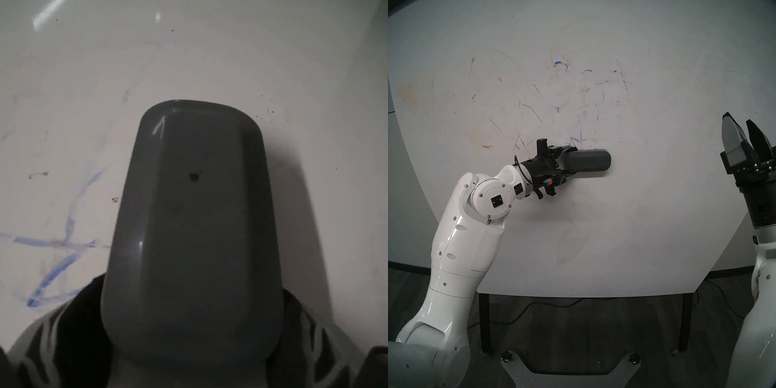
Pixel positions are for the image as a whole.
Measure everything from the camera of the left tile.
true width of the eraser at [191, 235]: 6.0 cm
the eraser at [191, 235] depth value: 9.6 cm
